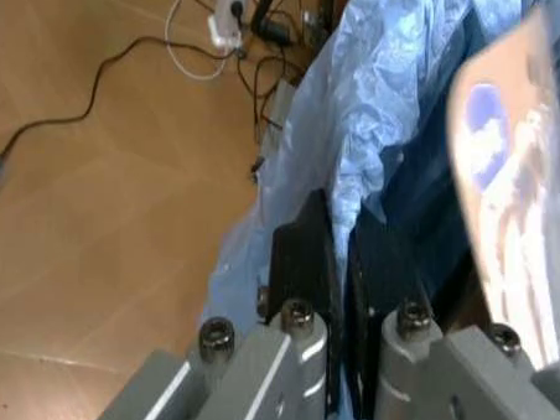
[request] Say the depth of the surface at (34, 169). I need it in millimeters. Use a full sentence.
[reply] The range from the camera to the surface at (34, 169) is 901 millimeters.
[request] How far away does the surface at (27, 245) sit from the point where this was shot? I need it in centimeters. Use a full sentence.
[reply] Looking through the camera, the surface at (27, 245) is about 83.9 centimeters away.
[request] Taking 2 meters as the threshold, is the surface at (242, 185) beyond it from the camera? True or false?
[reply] False.
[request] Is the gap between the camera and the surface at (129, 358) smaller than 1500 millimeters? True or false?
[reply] True.
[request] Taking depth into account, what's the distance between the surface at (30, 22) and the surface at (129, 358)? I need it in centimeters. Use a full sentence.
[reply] The surface at (129, 358) lies at a distance from the surface at (30, 22) of about 69.7 centimeters.
